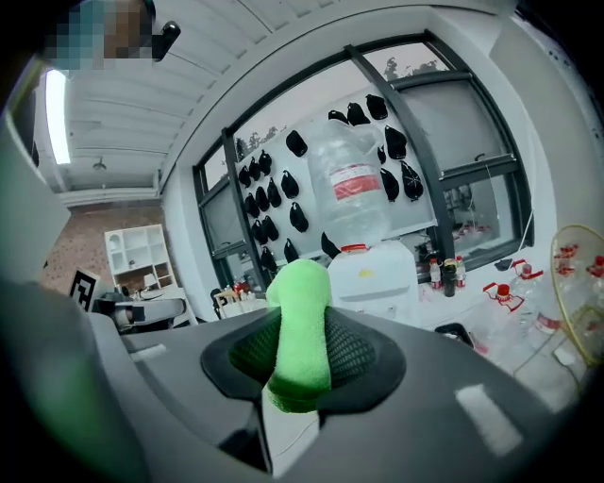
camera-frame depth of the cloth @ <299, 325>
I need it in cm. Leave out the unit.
8
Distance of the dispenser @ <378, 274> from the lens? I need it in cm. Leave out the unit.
40
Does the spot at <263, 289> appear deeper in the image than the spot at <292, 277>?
Yep
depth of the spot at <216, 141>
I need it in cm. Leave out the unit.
159
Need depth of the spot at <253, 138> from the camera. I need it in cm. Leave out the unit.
139
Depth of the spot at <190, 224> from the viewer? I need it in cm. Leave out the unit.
173
